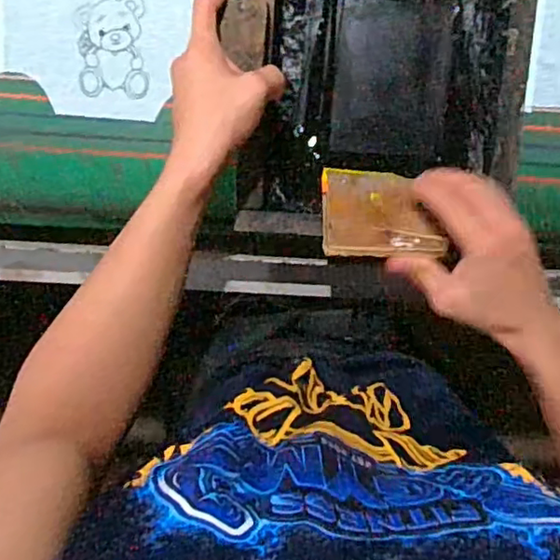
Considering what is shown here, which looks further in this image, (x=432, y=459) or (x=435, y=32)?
(x=435, y=32)

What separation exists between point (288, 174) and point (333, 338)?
0.154 meters

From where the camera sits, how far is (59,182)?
0.653 meters

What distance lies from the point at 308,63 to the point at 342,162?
0.307ft

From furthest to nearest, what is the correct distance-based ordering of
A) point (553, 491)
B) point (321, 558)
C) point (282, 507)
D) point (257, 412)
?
1. point (257, 412)
2. point (553, 491)
3. point (282, 507)
4. point (321, 558)

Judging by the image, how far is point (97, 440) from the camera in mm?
404

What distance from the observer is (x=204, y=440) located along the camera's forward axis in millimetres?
374

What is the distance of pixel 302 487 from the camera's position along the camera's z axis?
345 mm

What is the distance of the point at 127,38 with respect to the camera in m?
0.567

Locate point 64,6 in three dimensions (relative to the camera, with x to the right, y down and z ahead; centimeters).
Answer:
(-19.3, -24.6, 56.2)

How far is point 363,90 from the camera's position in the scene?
0.567 meters

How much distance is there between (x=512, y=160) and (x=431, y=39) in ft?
0.439

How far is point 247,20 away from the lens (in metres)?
0.491

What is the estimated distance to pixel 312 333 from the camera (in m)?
0.551

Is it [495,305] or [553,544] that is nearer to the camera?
[553,544]

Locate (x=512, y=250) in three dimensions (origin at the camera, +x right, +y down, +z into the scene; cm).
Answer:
(17.6, -2.2, 45.5)

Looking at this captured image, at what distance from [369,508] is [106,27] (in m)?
0.470

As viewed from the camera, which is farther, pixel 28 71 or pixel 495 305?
pixel 28 71

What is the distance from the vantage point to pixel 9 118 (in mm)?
615

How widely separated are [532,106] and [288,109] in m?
0.227

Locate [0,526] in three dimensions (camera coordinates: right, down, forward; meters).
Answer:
(-0.150, 0.133, 0.333)

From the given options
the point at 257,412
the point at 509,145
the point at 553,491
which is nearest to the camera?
the point at 553,491

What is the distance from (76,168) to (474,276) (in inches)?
16.73
